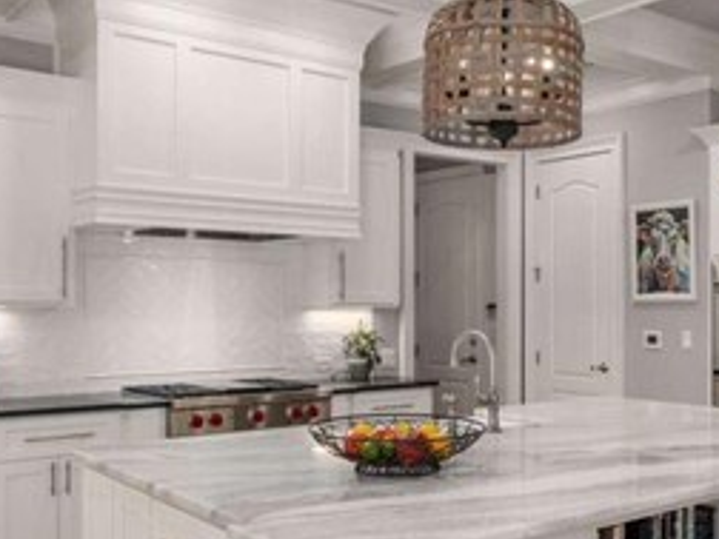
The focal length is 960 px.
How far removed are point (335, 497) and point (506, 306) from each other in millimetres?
4817

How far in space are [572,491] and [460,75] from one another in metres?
0.99

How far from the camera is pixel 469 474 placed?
2.42m

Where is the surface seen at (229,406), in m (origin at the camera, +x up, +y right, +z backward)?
(-0.66, -0.61, -4.65)

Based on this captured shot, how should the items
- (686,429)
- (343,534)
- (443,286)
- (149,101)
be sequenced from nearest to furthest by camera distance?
(343,534) < (686,429) < (149,101) < (443,286)

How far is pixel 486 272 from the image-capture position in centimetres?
730

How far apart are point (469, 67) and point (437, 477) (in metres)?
1.00

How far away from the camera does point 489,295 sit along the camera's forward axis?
7250mm

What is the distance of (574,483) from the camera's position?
229 centimetres

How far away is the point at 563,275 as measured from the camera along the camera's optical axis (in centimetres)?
648

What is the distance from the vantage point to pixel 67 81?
4.63 m

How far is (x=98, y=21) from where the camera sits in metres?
4.29

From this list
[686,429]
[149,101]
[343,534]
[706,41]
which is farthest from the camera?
[706,41]

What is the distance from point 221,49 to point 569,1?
163 centimetres

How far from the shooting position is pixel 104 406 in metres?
4.38

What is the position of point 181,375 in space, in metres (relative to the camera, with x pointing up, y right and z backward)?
(-0.57, -0.94, -5.21)

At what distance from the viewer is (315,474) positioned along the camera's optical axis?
2414mm

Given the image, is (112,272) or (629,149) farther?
(629,149)

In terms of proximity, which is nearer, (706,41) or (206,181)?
(206,181)

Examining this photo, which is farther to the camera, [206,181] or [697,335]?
[697,335]

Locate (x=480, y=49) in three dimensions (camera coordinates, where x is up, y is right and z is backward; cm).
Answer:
(48, 27, -214)

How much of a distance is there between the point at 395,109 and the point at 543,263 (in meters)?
1.49

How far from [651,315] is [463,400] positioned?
1.50 metres
